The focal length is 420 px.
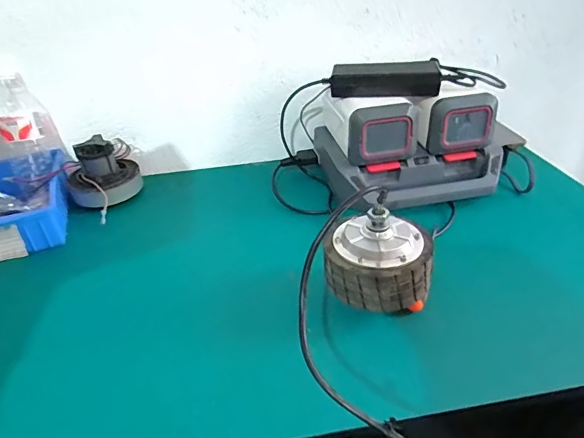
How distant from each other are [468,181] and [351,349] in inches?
14.89

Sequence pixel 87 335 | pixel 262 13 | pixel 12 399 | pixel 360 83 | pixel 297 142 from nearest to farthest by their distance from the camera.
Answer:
pixel 12 399, pixel 87 335, pixel 360 83, pixel 262 13, pixel 297 142

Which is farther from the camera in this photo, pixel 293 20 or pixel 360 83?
pixel 293 20

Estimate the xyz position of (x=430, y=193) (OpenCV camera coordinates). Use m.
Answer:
(0.230, -0.042, 0.697)

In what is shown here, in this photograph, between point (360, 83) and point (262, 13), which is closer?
point (360, 83)

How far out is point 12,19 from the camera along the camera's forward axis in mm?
700

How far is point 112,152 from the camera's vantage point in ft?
2.51

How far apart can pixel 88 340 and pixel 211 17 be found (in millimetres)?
567

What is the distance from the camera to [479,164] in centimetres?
72.0

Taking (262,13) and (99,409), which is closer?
(99,409)

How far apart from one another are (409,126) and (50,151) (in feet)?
2.12

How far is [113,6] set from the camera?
2.350 ft

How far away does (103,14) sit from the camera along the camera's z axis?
721mm

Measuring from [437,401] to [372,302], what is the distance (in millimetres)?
118

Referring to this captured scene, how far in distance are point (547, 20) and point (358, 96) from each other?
1.646 ft

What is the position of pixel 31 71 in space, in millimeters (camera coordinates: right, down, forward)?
(-459, -259, 742)

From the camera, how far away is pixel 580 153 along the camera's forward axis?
1070 mm

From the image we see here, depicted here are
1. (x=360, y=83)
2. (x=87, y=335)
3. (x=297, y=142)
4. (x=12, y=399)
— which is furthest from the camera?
(x=297, y=142)

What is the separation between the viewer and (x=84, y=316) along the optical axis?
1.880ft

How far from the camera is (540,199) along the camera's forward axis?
2.263 feet

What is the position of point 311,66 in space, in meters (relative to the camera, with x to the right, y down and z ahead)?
(0.038, -0.293, 0.808)

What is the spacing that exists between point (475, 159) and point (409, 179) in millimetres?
125

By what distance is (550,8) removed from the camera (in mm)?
847
